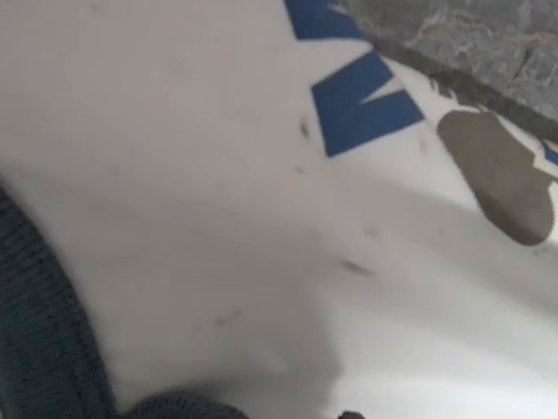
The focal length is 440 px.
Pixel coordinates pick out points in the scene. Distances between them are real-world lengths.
Point (519, 176) and point (347, 94) sit about 5 cm from each other.
Measured from the camera, the closer of point (519, 176) and point (148, 404) is point (148, 404).
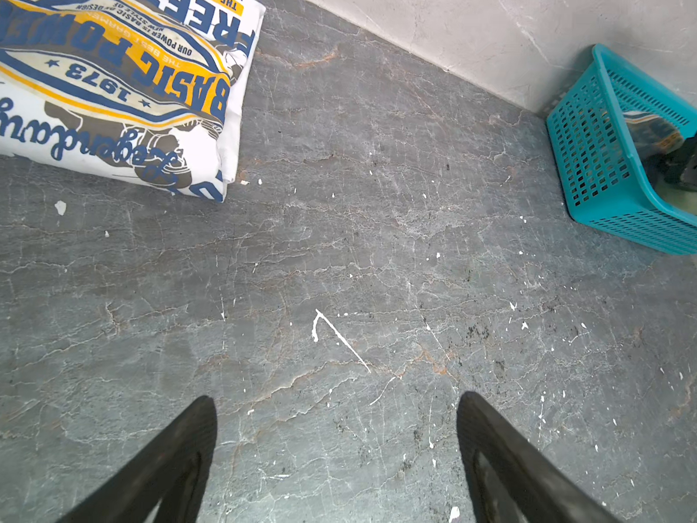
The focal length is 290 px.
Point (394, 202) and point (13, 130) sit about 30 cm from each other.
Measured from the camera, the closer of point (13, 130) and point (394, 202) is point (13, 130).
